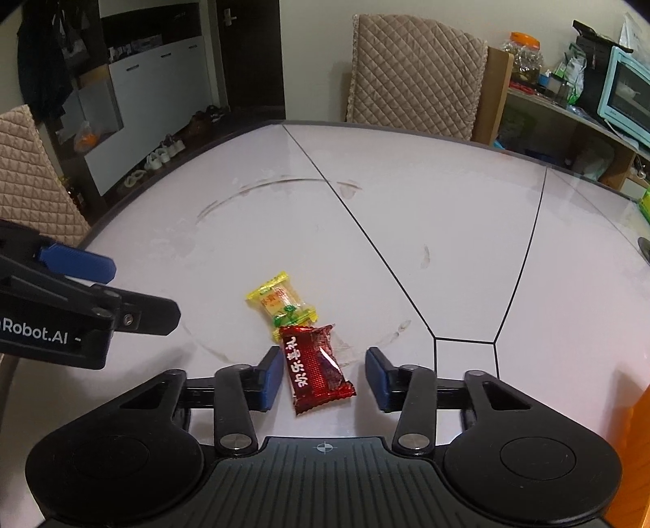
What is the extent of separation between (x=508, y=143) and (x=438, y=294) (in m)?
1.173

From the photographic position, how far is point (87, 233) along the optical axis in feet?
0.870

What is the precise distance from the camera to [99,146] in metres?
1.412

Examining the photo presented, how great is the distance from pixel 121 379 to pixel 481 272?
276 mm

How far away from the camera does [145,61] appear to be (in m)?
1.478

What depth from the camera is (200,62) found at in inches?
80.95

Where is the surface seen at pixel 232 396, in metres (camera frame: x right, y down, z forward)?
(-0.025, 0.032, 0.077)

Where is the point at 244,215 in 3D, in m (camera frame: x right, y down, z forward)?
(-0.074, -0.059, 0.267)

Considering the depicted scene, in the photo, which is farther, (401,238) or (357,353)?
(401,238)

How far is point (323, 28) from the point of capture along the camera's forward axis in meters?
0.874

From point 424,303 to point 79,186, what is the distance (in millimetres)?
2094

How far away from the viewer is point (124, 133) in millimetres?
1581

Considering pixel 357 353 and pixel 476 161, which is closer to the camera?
pixel 357 353

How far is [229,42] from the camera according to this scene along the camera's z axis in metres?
2.085

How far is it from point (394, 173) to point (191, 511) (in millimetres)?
340

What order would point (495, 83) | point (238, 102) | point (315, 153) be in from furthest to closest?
point (238, 102) > point (495, 83) > point (315, 153)

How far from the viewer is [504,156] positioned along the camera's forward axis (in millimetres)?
377

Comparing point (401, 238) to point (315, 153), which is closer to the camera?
point (401, 238)

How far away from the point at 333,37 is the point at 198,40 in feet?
6.428

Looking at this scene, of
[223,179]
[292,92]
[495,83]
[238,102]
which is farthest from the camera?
[238,102]

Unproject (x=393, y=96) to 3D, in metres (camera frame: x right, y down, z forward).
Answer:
(0.222, -0.600, 0.844)

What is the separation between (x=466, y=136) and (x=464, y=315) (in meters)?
0.930

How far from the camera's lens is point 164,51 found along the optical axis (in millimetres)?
1606
